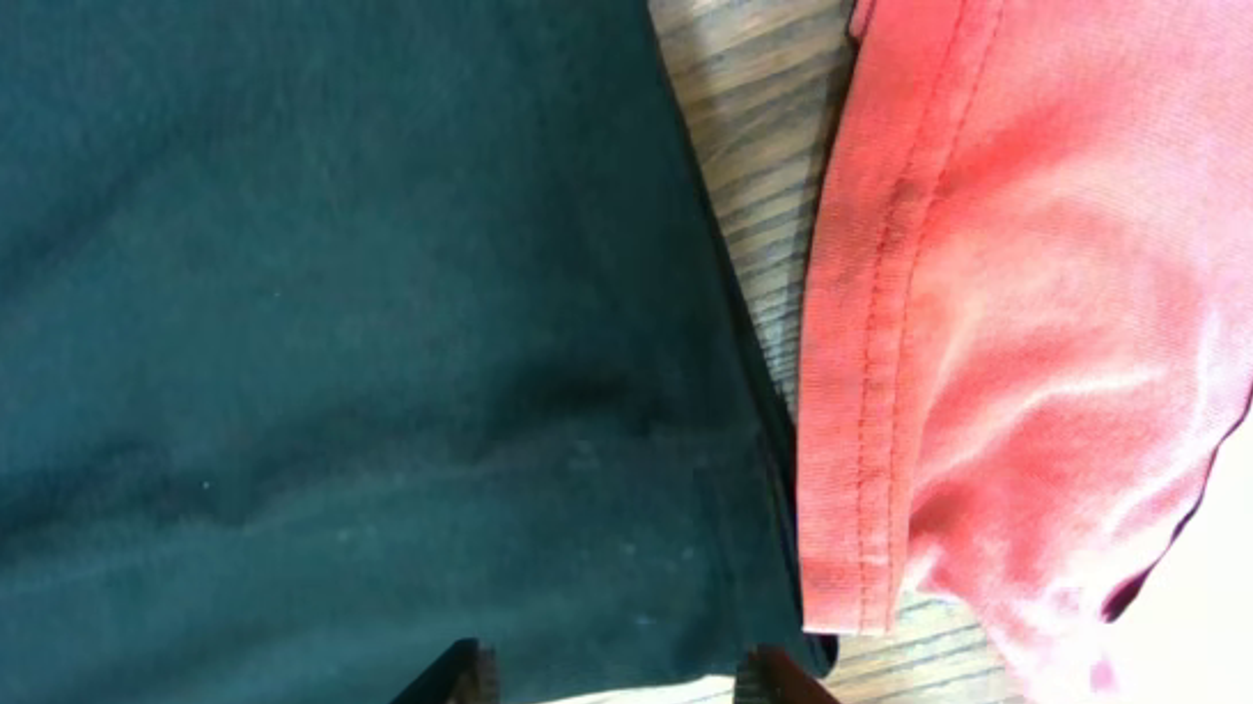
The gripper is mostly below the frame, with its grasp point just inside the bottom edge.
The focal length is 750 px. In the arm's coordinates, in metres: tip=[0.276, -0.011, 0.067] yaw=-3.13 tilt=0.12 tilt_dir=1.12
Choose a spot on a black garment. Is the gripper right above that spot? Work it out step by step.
Black garment: at (336, 413)
Going straight down, the gripper lands at: (633, 396)
Offset right in the picture ~ -0.067 m
Offset up in the picture ~ -0.008 m
Picture right, in the arm's axes = (cos(yaw), sin(yaw)) = (cos(-3.13), sin(-3.13)) = (-1.000, -0.012)
Picture up, in the arm's axes = (-sin(yaw), cos(yaw)) = (0.012, -1.000)
Move = offset right * picture right + offset up * picture up = -0.067 * (-1.000, -0.012) + (-0.008) * (0.012, -1.000) = (0.067, 0.009) m
New position = tip + move = (0.276, -0.011) + (0.067, 0.009) = (0.343, -0.002) m
Distance to move = sqrt(0.067**2 + 0.009**2) = 0.068 m
Lined up (within 0.02 m)? 0.068 >= 0.02, so no
